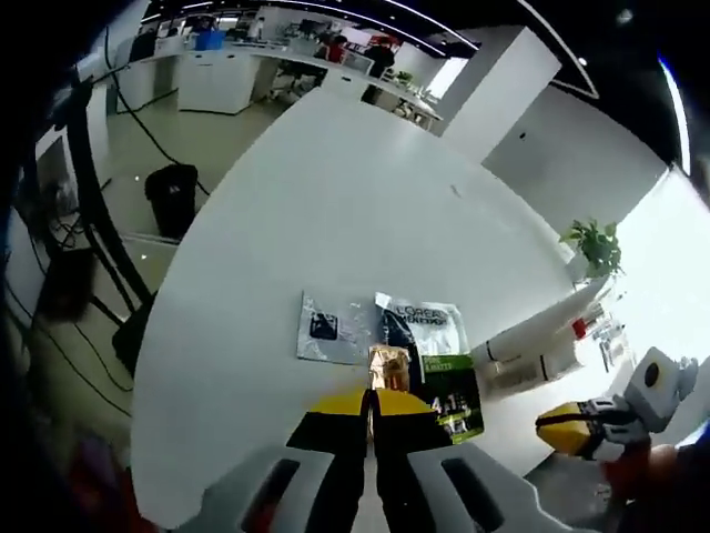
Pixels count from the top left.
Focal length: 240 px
Query: Does the gap between the lens and the black bin located at 172,198 exceed 200 cm? Write 1 for yes and 0 for no.
Result: 0
Query: What depth would a depth sensor at the camera report for the broad white counter located at 333,199? A rough figure will do.
Result: roughly 29 cm
Query: how far away is the spot at 255,283 from the camera in this shot
A rough figure will do.
Result: roughly 19 cm
